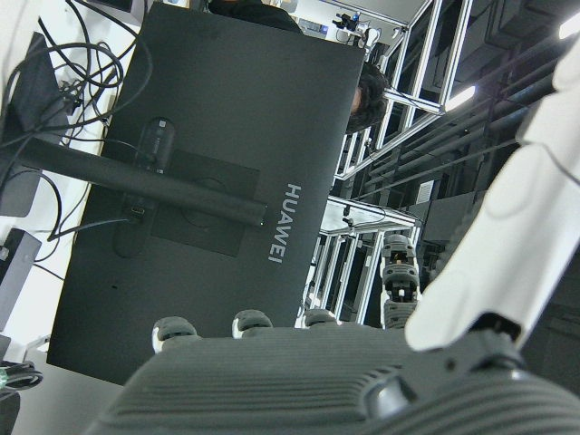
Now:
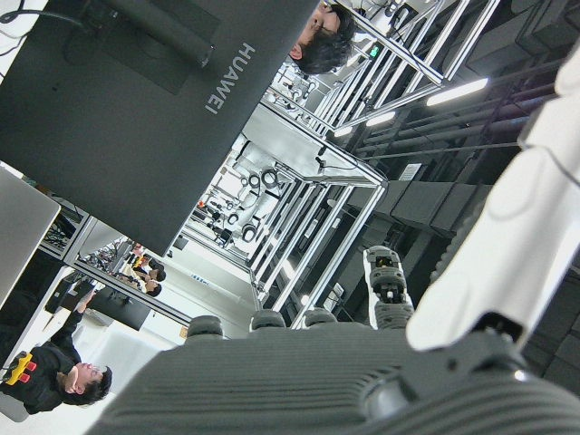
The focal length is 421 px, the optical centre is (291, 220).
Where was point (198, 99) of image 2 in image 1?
[259, 253]
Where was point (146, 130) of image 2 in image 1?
[215, 300]
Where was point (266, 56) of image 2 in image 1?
[312, 188]
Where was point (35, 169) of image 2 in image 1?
[114, 372]
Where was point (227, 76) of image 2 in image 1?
[281, 222]
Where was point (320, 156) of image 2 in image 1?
[347, 216]
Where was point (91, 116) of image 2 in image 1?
[157, 303]
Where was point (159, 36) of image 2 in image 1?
[211, 214]
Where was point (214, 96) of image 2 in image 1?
[274, 245]
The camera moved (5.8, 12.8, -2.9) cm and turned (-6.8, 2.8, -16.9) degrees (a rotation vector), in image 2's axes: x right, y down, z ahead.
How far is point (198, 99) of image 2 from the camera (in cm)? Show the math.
Same point in image 1: (259, 253)
Lens distortion: small
With the camera's turn undone = (259, 253) rotated by (6.8, -2.8, 16.9) degrees = (238, 190)
Shift in y = 190 − 99 = 91 px
Pixels from centre = 190 − 220 = -30 px
Depth = (focal length × move down − pixels from centre × move ahead) / shift = (421 × 12.8 − (-30) × (-2.9)) / 91 = (5388.8 − 87) / 91 = 5301.8 / 91 = 58.3 cm
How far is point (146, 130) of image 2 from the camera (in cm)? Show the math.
Same point in image 1: (215, 300)
Lens distortion: small
With the camera's turn undone = (215, 300) rotated by (6.8, -2.8, 16.9) degrees = (182, 222)
Shift in y = 222 − 130 = 92 px
Pixels from centre = 222 − 220 = 2 px
Depth = (focal length × move down − pixels from centre × move ahead) / shift = (421 × 12.8 − 2 × (-2.9)) / 92 = (5388.8 − (-5.8)) / 92 = 5394.6 / 92 = 58.6 cm
